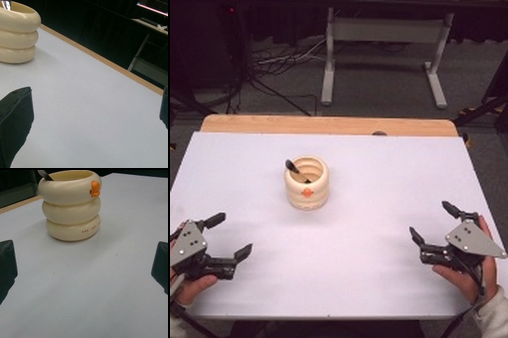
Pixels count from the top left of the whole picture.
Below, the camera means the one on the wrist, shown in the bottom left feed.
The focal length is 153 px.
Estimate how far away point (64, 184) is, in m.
0.21
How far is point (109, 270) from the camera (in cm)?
21.1
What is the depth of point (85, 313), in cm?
16.4
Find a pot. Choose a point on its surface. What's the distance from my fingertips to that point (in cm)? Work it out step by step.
Where the fingertips would meet: at (87, 256), depth ≈ 11.2 cm
Pot: at (71, 203), depth ≈ 22.5 cm
Forward = object depth - fingertip depth = 22.5 - 11.2 = 11.3 cm
Right of the fingertips ≈ -1.3 cm
Down from the fingertips ≈ -7.6 cm
Straight-line distance = √(forward² + right² + down²) = √(11.3² + (-1.3)² + (-7.6)²) = 13.7 cm
